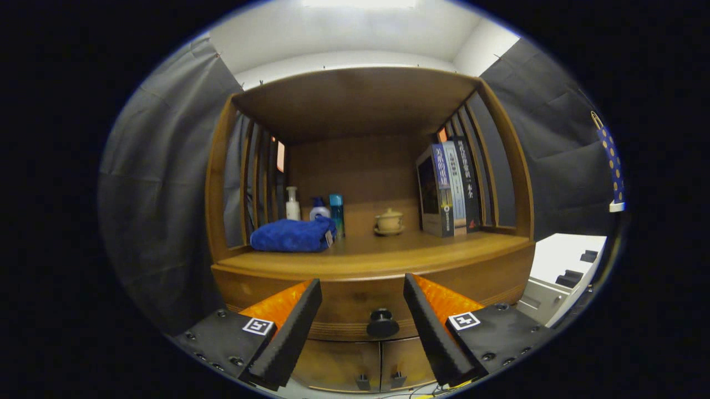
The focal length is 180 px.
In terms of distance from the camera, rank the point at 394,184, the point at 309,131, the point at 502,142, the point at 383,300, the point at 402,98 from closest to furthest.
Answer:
the point at 383,300 → the point at 502,142 → the point at 402,98 → the point at 309,131 → the point at 394,184

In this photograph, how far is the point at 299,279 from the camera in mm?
216

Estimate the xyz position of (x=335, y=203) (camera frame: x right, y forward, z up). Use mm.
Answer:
(-73, 526, 11)

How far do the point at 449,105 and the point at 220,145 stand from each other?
0.549 meters

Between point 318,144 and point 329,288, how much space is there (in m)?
0.554

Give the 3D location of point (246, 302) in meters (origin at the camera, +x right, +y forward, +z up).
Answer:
(-0.190, 0.216, -0.183)

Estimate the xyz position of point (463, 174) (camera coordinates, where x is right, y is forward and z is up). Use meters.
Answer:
(0.243, 0.374, 0.087)

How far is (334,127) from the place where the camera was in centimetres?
49.9

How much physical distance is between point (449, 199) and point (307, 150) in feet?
1.638

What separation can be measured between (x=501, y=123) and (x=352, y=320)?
45.7cm

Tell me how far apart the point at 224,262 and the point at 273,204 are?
26.6 centimetres

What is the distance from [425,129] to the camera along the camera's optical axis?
535mm

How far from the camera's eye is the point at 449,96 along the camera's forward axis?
323mm

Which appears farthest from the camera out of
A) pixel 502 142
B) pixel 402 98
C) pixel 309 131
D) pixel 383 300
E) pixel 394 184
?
pixel 394 184

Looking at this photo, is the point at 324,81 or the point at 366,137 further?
the point at 366,137

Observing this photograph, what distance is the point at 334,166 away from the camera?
1.957ft

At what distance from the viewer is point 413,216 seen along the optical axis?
0.580 meters

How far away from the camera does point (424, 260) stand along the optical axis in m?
0.237

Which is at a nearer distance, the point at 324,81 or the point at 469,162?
the point at 324,81

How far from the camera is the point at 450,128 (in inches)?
18.00

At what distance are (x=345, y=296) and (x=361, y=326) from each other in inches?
2.53

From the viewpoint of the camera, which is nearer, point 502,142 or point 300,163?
point 502,142

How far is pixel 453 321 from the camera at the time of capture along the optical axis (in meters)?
0.063
